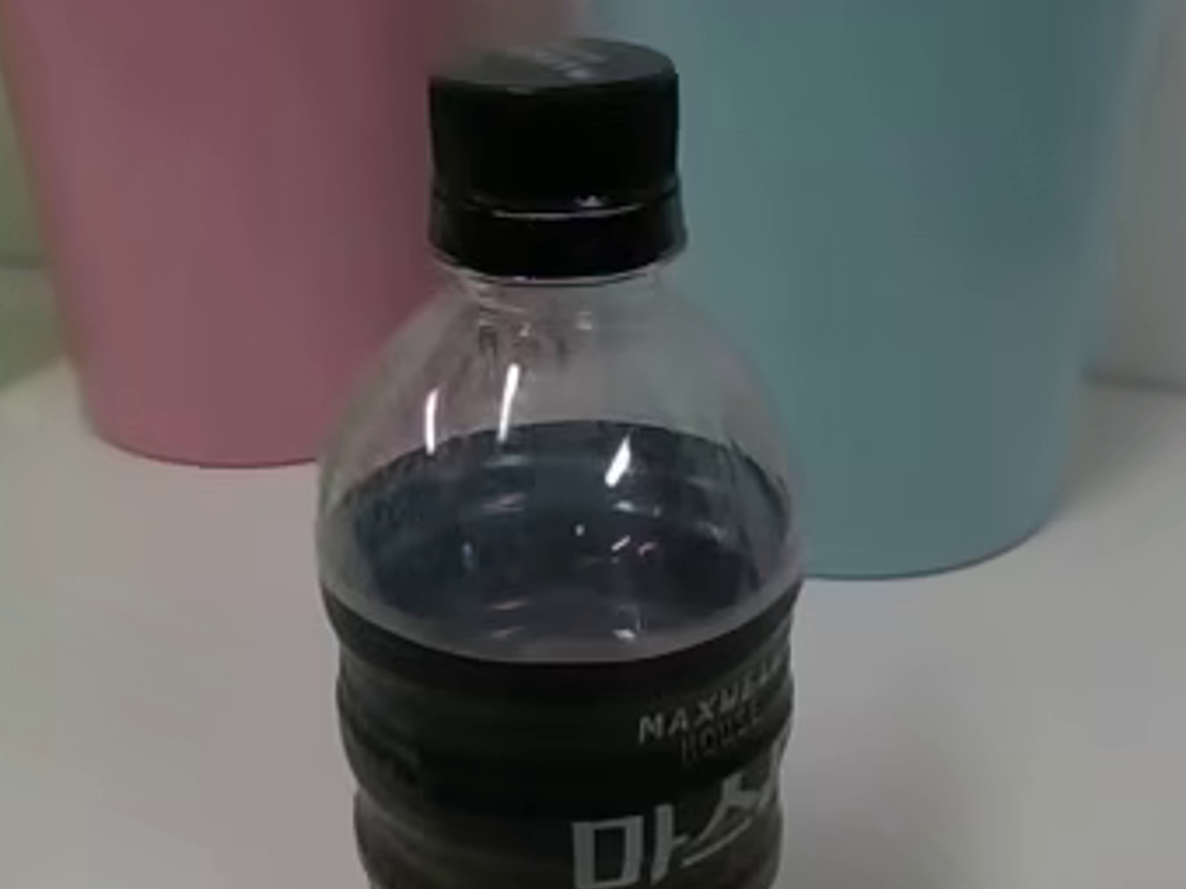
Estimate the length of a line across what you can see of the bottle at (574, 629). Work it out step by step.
Real size ~ 6.0 cm
Opposite edges: (343, 660), (790, 601)
Apparent size = sqrt((790 - 343)**2 + (660 - 601)**2) = 451 px
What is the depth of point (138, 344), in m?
0.46
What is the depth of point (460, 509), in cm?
16.9
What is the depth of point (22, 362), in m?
0.56
